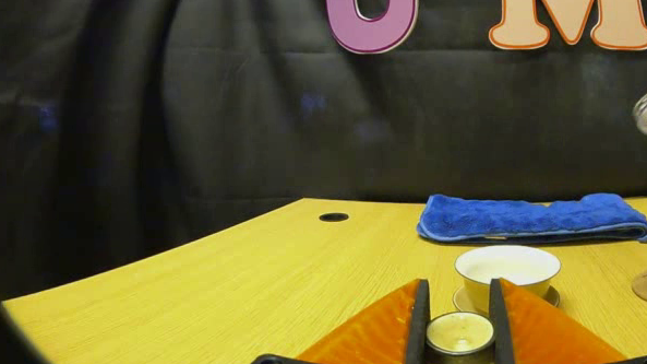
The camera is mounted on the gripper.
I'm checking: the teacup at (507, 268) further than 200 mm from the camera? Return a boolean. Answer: True
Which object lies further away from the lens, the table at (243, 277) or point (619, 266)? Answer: The table at (243, 277)
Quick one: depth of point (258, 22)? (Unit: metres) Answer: 0.700 m
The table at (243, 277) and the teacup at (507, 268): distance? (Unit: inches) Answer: 10.9 in
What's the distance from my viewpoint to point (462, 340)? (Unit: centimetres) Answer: 10.0 cm
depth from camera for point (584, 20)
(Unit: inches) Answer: 17.2 in
